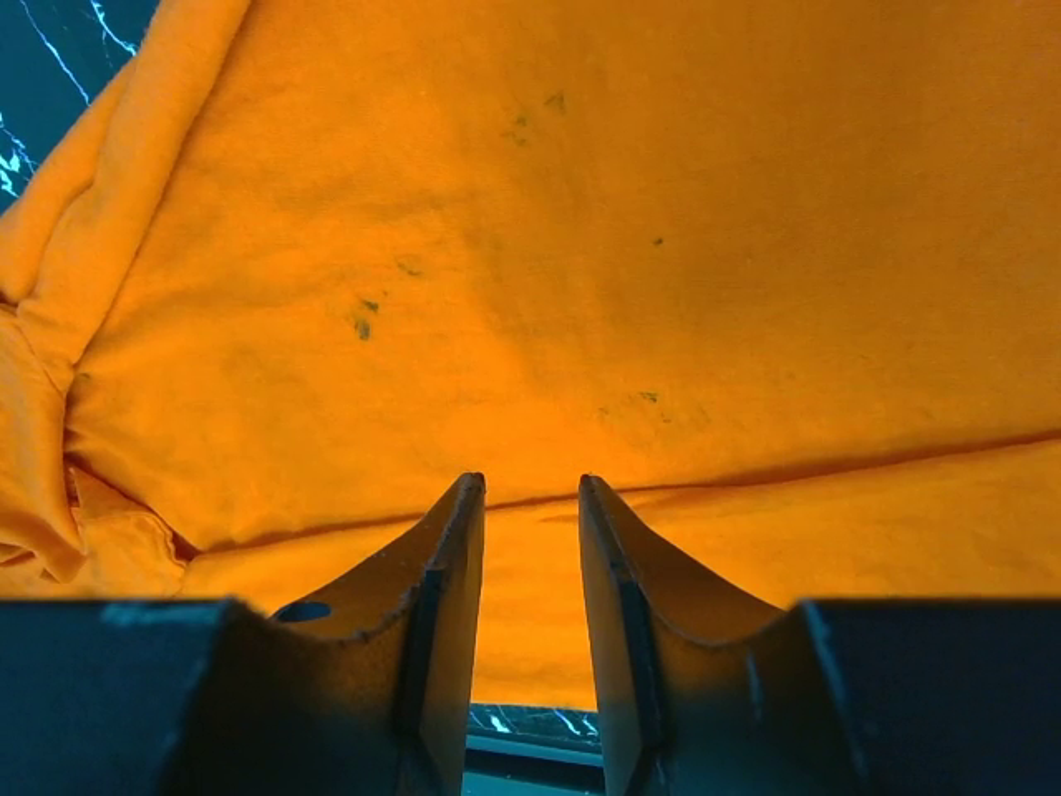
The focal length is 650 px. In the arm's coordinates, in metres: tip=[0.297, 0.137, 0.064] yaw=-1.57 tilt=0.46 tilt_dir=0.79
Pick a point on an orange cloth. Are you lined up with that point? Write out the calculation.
Orange cloth: at (708, 256)
Where the gripper would land: (589, 383)
Error right in the image ≈ 0.029 m
Error up in the image ≈ 0.042 m
Image right, in the arm's axes = (cos(yaw), sin(yaw)) = (cos(-1.57), sin(-1.57)) = (0.001, -1.000)
Image up, in the arm's axes = (-sin(yaw), cos(yaw)) = (1.000, 0.001)
Move = error right × image right + error up × image up = 0.029 × (0.001, -1.000) + 0.042 × (1.000, 0.001) = (0.042, -0.029) m
Target = tip + move = (0.297, 0.137) + (0.042, -0.029) = (0.339, 0.108) m
Distance to move = √(0.042² + (-0.029)²) = 0.051 m
Lined up (within 0.02 m)? 0.051 ≥ 0.02, so no
